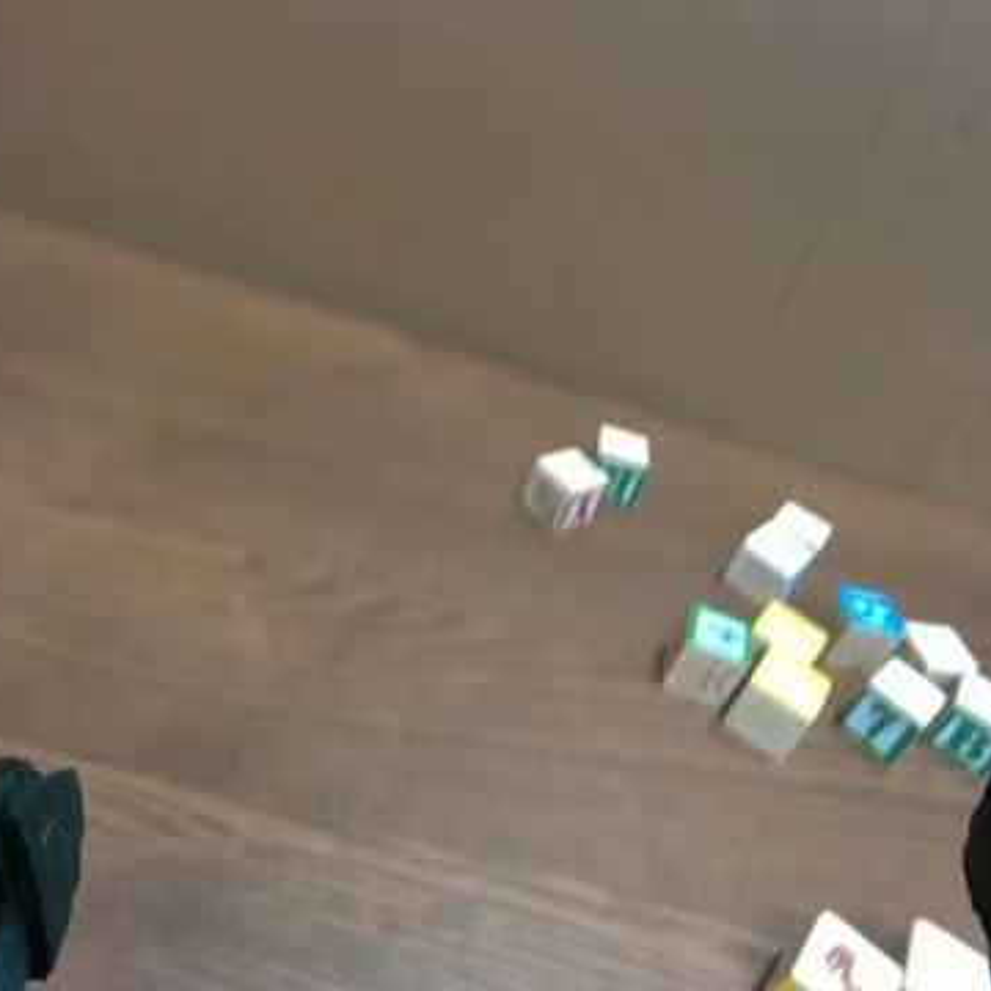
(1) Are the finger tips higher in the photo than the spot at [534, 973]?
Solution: Yes.
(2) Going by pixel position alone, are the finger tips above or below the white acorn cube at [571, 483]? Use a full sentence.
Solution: The finger tips appear below the white acorn cube at [571, 483] in the image.
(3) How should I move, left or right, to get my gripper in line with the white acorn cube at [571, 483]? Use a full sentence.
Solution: To bring the tool in line with the white acorn cube at [571, 483], nudge it right.
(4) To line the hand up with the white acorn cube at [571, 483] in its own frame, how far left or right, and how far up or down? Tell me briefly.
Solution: Move 4.2 centimetres right and 12.6 centimetres down.
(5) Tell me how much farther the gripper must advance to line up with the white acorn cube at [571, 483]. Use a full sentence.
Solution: The remaining forward travel before the fingers are even with the white acorn cube at [571, 483] is 35.2 centimetres.
